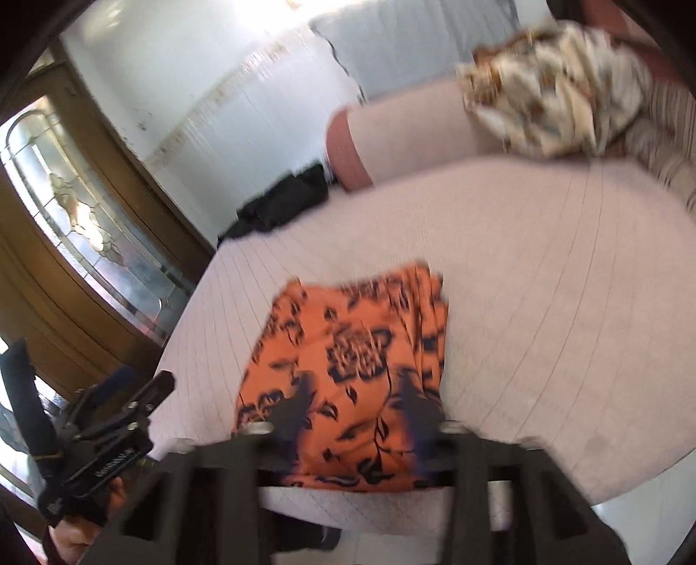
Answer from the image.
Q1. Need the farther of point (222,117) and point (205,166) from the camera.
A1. point (205,166)

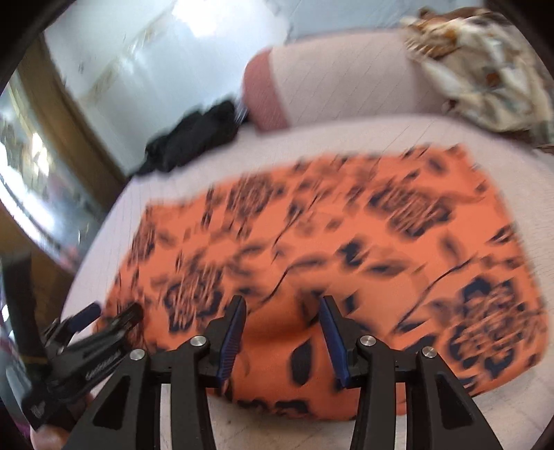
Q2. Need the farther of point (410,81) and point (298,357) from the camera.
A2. point (410,81)

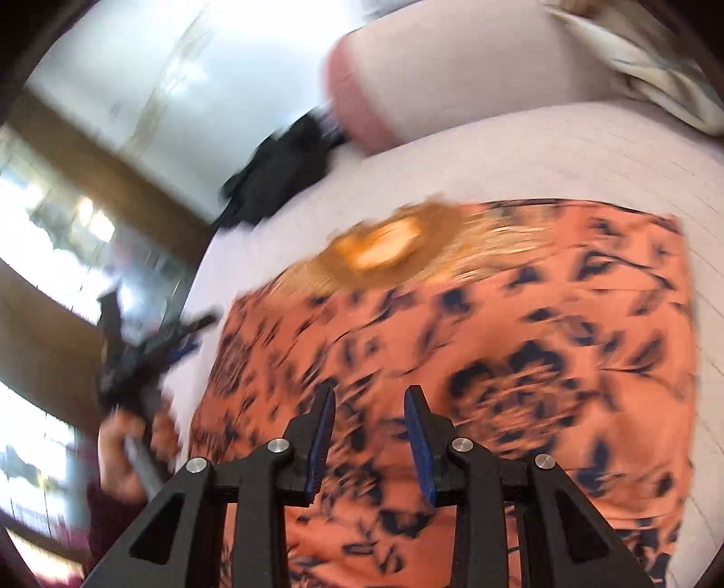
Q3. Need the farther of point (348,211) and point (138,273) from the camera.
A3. point (138,273)

